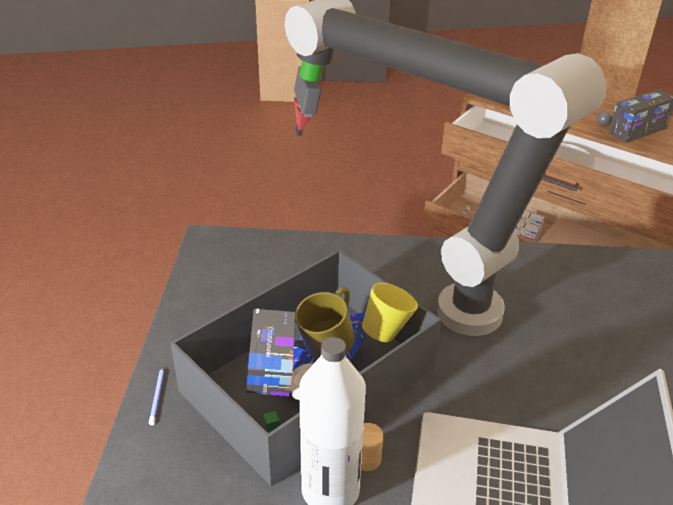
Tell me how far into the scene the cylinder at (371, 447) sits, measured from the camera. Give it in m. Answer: 1.14 metres from the camera.
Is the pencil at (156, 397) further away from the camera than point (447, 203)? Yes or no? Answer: no
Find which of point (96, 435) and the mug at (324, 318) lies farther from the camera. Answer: My answer is point (96, 435).
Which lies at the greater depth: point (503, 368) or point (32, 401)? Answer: Point (32, 401), I'd say.
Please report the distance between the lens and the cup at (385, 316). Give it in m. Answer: Close to 1.27 metres.
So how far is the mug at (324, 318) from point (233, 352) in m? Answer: 0.19 metres or so.
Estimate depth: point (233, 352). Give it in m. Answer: I'd say 1.35 metres.
